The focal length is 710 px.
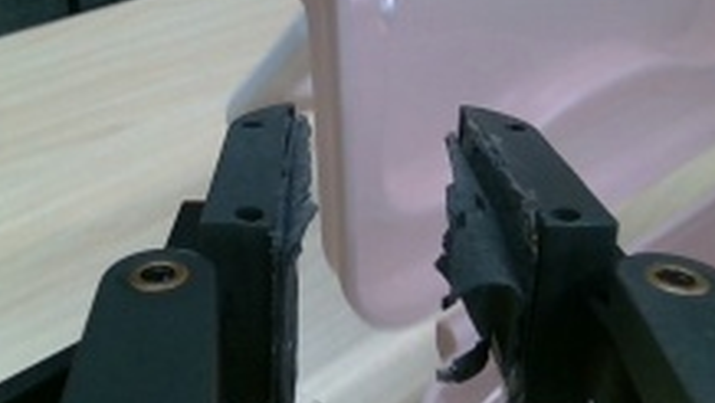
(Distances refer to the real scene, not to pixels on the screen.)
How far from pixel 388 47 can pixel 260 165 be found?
0.265 ft

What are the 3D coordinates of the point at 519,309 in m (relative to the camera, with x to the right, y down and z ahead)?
(0.018, 0.012, 0.081)

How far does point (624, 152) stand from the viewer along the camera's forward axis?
0.736ft

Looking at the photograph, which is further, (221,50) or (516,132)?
(221,50)

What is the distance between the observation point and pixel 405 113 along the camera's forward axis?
0.557 feet

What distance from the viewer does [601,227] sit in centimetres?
7.6

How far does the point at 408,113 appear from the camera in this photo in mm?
170

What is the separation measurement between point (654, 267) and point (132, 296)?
2.00 inches

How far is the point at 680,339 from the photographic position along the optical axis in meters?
0.064

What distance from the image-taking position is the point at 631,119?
0.743ft

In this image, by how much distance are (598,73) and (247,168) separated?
0.526ft

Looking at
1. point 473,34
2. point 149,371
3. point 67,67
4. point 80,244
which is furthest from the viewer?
point 67,67

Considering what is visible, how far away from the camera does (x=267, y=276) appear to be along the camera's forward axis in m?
0.077

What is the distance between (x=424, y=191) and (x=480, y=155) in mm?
86

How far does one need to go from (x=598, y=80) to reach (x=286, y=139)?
0.493 ft

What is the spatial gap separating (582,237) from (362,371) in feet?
0.825

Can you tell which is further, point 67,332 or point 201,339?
point 67,332

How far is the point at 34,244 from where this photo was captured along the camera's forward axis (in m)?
0.336

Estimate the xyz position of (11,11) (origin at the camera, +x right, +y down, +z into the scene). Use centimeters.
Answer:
(-72.7, -39.8, 142.2)

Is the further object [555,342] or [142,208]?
[142,208]

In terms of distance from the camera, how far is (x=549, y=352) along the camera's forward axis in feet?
0.265

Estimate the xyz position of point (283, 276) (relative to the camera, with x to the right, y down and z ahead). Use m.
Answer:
(-0.008, 0.008, 0.078)

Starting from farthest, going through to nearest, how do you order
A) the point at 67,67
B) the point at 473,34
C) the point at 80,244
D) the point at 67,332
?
the point at 67,67
the point at 80,244
the point at 67,332
the point at 473,34
